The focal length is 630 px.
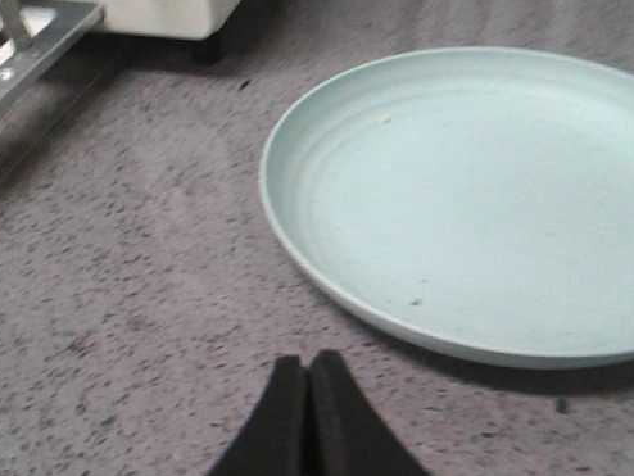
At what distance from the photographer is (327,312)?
0.782 feet

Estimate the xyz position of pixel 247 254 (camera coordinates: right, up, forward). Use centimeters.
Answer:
(-2.9, -0.7, 26.3)

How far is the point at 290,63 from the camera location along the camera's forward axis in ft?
1.273

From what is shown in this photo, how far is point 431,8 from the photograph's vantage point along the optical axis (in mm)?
444

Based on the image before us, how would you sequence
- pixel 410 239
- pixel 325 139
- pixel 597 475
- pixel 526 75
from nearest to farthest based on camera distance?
pixel 597 475 < pixel 410 239 < pixel 325 139 < pixel 526 75

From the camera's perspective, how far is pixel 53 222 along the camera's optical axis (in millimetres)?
281

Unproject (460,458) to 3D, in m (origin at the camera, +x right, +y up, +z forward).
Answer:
(0.044, -0.067, 0.194)

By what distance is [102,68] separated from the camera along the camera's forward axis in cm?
38.6

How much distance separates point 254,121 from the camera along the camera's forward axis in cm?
34.0

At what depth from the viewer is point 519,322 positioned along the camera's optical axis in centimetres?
22.8

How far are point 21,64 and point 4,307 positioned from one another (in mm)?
131

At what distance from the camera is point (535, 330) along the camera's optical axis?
0.226 meters

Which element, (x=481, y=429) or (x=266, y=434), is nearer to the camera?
(x=266, y=434)

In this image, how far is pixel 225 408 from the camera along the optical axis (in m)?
0.209

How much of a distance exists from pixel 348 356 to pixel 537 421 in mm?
65

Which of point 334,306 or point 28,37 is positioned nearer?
point 334,306

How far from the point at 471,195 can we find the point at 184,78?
0.628ft

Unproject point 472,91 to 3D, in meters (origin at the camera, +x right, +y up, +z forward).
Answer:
(0.083, 0.078, 0.337)

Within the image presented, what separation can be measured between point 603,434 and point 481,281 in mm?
68

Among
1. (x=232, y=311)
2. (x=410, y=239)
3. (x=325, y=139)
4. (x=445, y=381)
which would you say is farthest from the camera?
(x=325, y=139)

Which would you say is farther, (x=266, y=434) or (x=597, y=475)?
(x=597, y=475)

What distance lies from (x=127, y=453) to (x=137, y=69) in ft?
0.844

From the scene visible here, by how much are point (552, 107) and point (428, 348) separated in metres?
0.178
